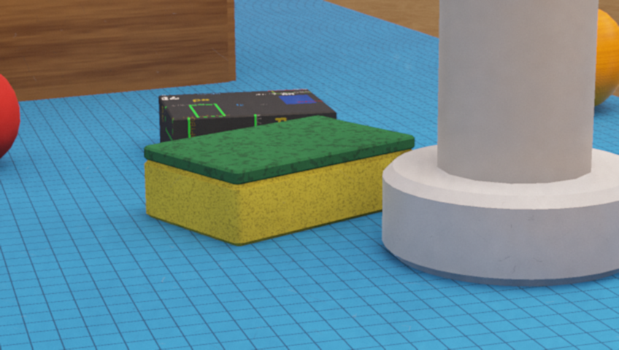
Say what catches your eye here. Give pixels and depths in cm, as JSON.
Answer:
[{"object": "sponge", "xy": [271, 178], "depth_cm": 56.5}]

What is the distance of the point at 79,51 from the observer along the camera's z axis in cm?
90.2

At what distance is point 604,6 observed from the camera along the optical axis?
402.7cm

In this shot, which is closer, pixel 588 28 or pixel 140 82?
pixel 588 28

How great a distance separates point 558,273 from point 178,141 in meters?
0.191

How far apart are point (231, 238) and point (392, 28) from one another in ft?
2.319

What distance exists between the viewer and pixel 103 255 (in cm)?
54.9

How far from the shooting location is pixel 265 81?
0.962 metres

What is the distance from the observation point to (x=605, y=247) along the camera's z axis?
0.507 meters

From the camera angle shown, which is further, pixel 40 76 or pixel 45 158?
pixel 40 76

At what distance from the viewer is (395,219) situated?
53.0cm

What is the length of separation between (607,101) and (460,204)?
40.1 centimetres

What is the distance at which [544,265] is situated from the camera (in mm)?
501

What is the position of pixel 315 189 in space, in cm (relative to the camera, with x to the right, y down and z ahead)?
(0.3, 0.6, 58.0)

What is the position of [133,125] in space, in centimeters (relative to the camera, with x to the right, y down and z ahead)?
(-10.5, -2.9, 80.9)

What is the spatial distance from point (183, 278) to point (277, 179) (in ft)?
0.227

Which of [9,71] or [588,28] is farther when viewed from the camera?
[9,71]

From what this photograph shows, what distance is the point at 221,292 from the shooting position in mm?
502
